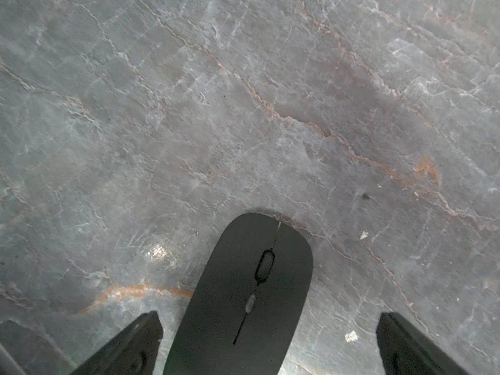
sideways alignment to the black mouse at (242, 314) (inches) = 0.4 to the left
approach-axis distance from the fingertips to the black mouse at (242, 314) (inches) = 0.6
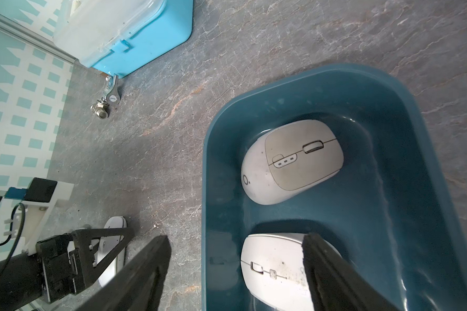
sideways alignment to the dark teal storage box at (381, 210) (inches) = 4.9 to the right
approach-axis distance from the fingertips to the mouse at (294, 156) (inches) = 3.1
